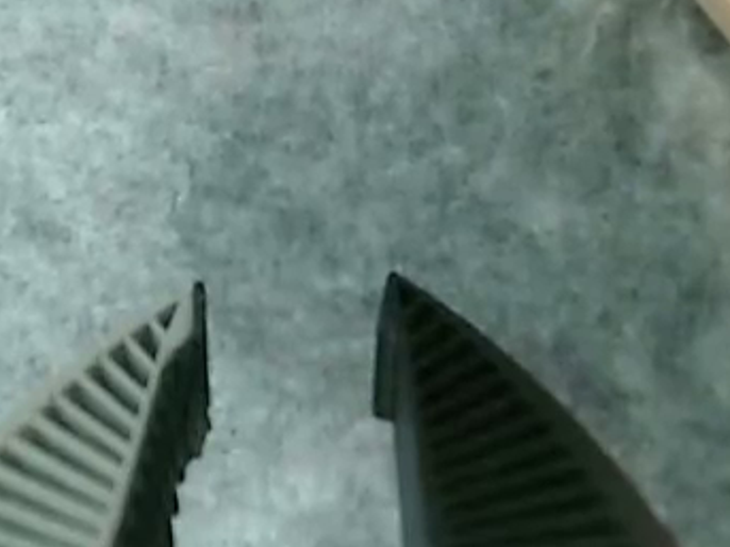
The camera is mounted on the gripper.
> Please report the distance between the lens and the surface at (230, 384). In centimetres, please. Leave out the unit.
12.7
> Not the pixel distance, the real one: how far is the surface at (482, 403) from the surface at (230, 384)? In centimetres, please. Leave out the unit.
4.1
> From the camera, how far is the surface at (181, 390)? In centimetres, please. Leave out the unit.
10.8
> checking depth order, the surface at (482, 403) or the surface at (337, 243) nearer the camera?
surface at (482, 403)
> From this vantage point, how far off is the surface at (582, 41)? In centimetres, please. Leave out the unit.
11.9
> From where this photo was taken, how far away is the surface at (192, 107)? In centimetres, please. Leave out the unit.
12.1
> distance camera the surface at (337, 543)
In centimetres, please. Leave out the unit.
13.0
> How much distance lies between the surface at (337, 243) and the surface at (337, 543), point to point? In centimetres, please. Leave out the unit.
4.0
